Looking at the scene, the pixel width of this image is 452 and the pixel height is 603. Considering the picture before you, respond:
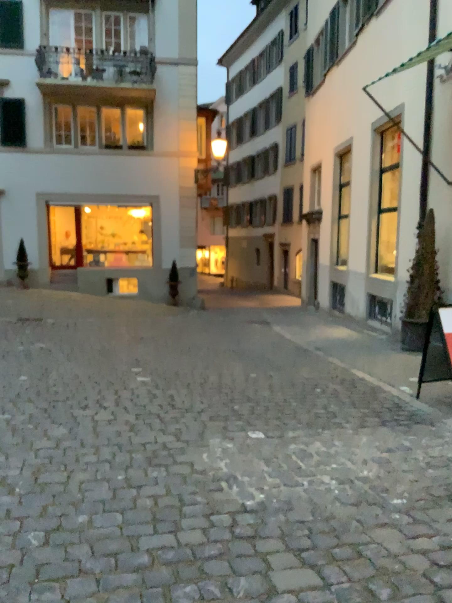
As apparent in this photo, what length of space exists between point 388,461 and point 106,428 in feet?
6.72

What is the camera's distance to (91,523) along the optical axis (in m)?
2.45

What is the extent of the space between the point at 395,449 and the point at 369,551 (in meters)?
1.54

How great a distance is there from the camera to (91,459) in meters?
3.20

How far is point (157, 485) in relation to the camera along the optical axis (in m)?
2.89

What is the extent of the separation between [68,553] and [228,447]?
152 cm

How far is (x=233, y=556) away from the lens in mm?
2256

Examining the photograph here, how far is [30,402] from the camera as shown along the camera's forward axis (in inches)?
169

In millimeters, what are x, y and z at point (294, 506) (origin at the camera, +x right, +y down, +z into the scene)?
(377, 1151, 2762)

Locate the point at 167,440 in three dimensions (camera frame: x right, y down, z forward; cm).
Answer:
(-41, 103, 360)

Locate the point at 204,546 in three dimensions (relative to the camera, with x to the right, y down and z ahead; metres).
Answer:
(-0.09, 1.15, 2.31)

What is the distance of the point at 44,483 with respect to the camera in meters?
2.85

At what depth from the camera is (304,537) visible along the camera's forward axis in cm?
245

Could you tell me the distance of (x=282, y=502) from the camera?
281 centimetres

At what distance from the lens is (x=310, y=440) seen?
3828 mm
